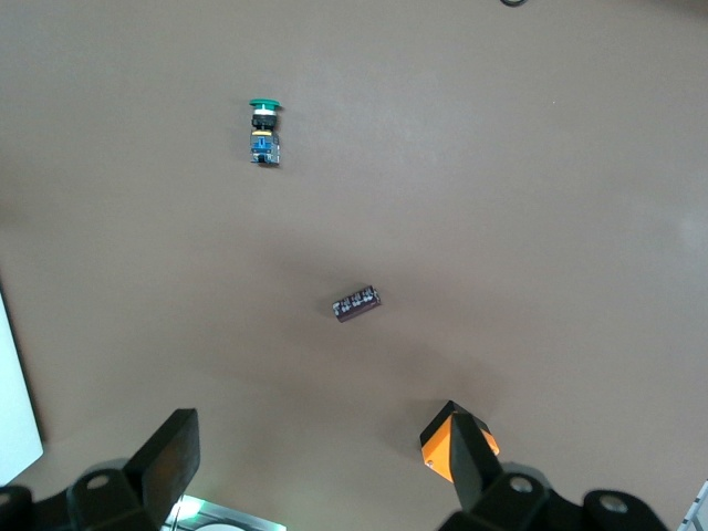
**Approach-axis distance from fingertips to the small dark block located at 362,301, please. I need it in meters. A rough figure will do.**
Around 0.41 meters to go.

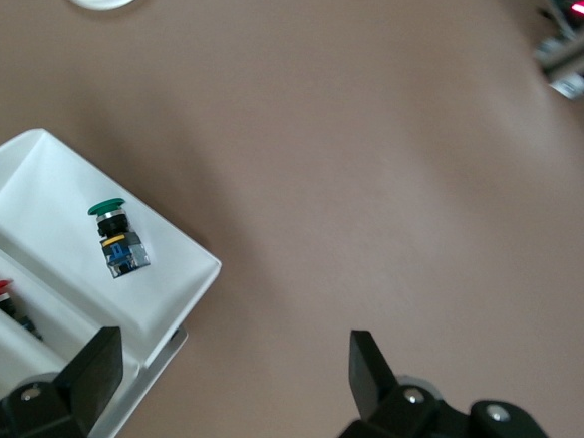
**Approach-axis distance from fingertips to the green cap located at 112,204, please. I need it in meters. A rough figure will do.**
Around 0.24 meters to go.

